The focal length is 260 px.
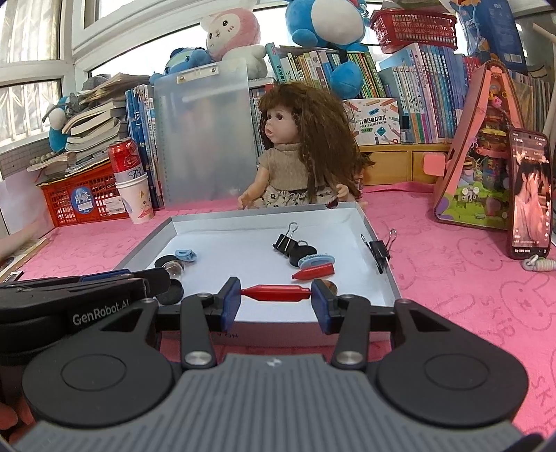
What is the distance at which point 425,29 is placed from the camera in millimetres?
388

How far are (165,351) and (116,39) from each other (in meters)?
0.935

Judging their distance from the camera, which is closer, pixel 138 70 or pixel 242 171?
pixel 242 171

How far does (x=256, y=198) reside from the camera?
0.440 metres

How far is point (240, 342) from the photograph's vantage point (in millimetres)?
191

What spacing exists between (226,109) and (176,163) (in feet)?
0.527

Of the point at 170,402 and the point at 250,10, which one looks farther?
the point at 250,10

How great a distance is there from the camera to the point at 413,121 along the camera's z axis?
458 mm

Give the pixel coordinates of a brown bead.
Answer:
[332, 287]

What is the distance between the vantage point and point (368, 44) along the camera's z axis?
49.1 cm

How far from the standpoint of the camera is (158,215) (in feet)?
1.751

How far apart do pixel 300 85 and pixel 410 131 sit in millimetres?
259

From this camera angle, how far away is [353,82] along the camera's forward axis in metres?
0.437

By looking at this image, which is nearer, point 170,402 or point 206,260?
point 170,402

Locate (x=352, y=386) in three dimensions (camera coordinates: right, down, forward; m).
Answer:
(0.017, 0.035, 0.046)

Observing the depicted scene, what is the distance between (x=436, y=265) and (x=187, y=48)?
71.5 cm

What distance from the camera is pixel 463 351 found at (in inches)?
1.92

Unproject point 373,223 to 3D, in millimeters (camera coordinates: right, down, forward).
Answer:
(148, 3, 373)

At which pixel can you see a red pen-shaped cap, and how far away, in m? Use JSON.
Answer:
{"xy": [276, 293], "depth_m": 0.144}
